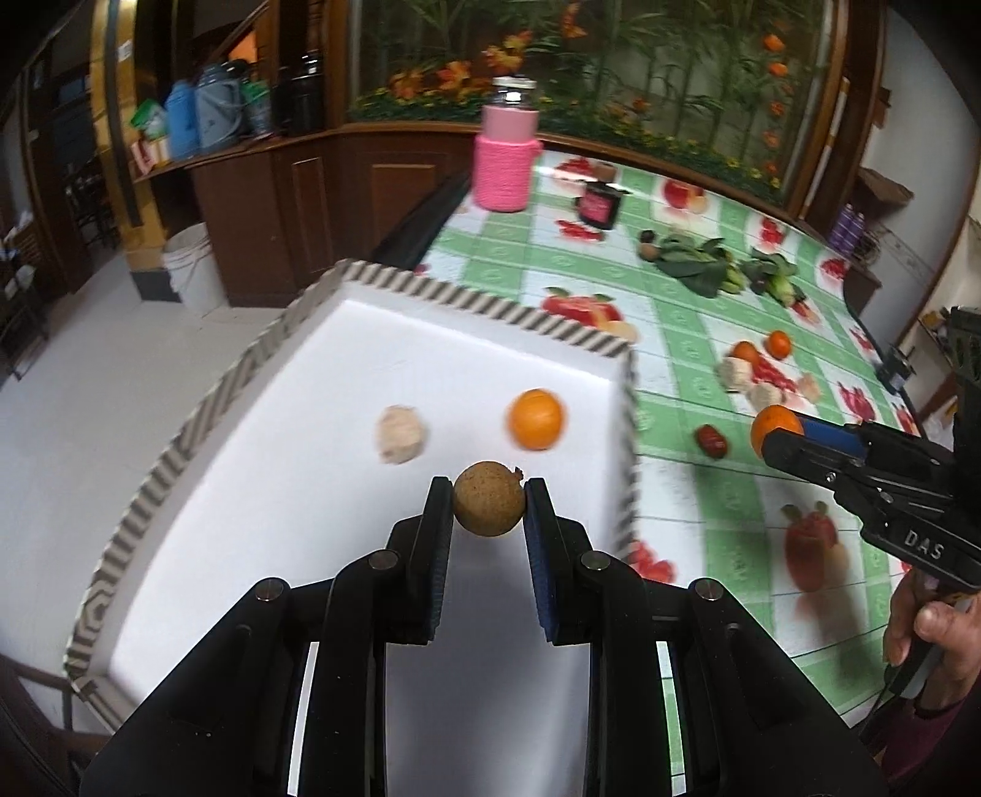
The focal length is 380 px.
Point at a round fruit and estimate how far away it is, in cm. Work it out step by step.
Position in the image: (536, 416)
Opposite edges: (534, 449), (537, 388)
Span in pixels = sqrt((537 - 534)^2 + (449 - 388)^2) = 61 px
True span: about 3.4 cm
Distance = focal length * true span / span in pixels = 380 * 3.4 / 61 = 21.2 cm
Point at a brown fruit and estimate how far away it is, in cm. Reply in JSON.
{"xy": [710, 438], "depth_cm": 23.1}
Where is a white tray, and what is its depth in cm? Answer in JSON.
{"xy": [274, 480], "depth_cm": 17.7}
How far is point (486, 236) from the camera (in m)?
0.405
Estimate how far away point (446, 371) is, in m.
0.248
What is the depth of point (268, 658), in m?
0.047
